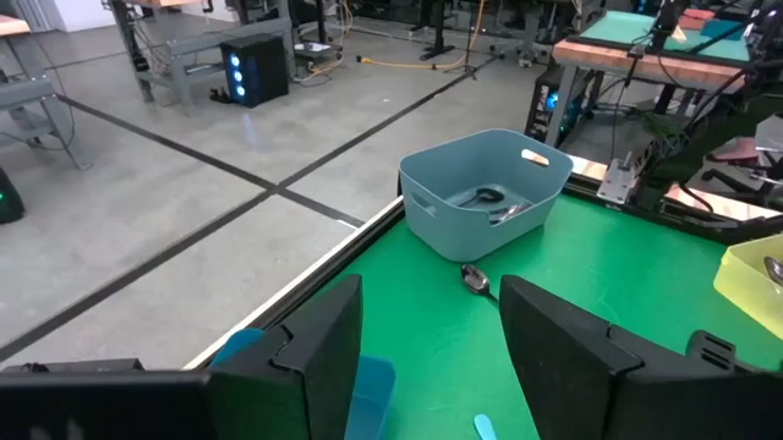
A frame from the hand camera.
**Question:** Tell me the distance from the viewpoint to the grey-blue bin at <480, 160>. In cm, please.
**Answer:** 75.8 centimetres

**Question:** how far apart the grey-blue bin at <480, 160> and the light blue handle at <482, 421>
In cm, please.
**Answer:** 47.9 centimetres

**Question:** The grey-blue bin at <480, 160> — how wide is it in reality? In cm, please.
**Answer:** 29.4 centimetres

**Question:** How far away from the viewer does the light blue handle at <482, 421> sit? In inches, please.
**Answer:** 16.5 inches

